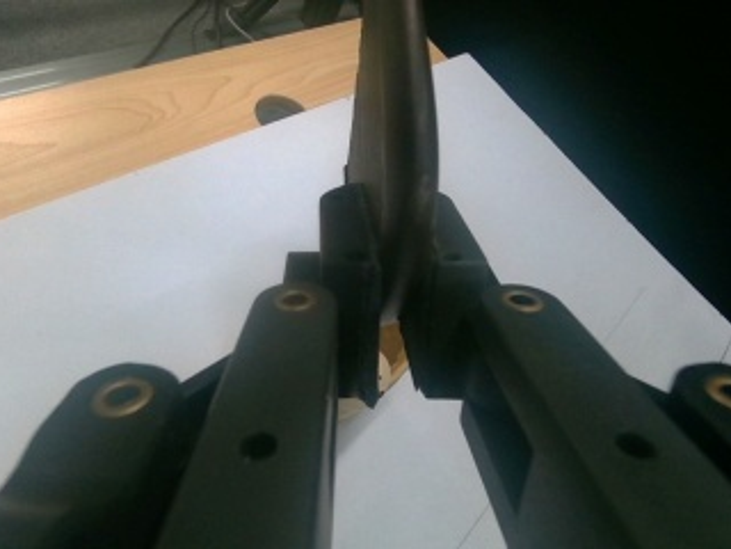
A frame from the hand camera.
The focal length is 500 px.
shallower of the dark blade at (391, 172) and the surface at (266, 56) ... dark blade at (391, 172)
the surface at (460, 129) depth from viewpoint (m) ... 0.48
camera-to-surface at (672, 271) distance (m) ... 0.51
camera proximity the surface at (718, 115) vs the surface at (711, 508) ... surface at (711, 508)
camera-to-surface at (266, 273) distance (m) ... 0.32
the dark blade at (391, 172) to the surface at (460, 129) straight line (m) ... 0.42
